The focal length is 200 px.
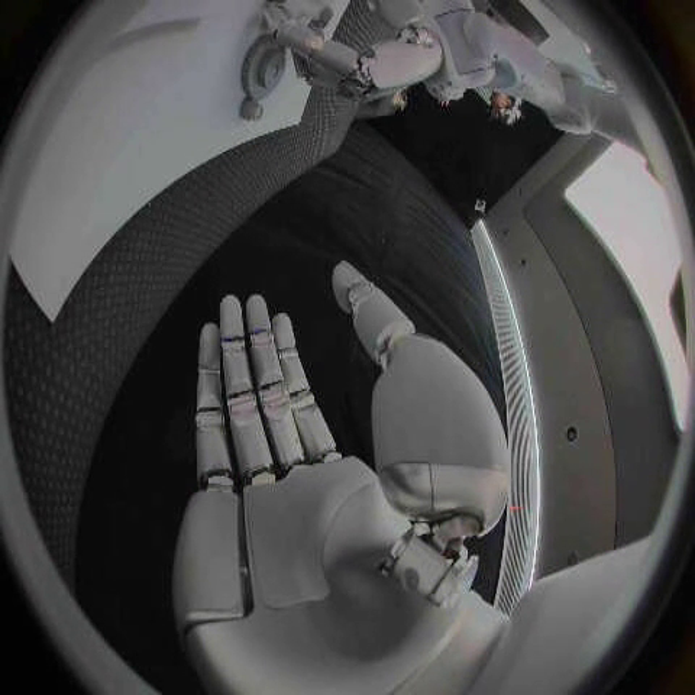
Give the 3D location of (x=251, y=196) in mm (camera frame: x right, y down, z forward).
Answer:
(-158, -211, 282)

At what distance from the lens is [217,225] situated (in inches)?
9.20

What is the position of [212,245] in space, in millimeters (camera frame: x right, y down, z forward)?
(-199, -125, 246)

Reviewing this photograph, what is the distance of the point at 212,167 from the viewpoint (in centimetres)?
15.5

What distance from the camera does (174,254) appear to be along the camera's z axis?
170 millimetres

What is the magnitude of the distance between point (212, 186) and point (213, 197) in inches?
0.68

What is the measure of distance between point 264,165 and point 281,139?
0.049 m

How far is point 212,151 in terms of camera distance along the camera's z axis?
13.9 centimetres

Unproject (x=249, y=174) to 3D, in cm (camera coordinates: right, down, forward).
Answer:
(-14.2, -21.3, 23.7)

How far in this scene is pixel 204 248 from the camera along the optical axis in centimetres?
23.2

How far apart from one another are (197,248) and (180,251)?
0.038 m

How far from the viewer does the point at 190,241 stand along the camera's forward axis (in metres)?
0.190

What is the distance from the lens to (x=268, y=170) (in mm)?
282

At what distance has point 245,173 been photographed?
225 mm

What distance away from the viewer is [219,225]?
238 mm
